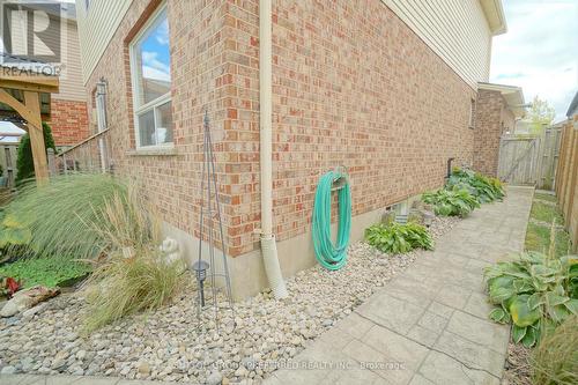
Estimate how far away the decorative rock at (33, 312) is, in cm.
220.3
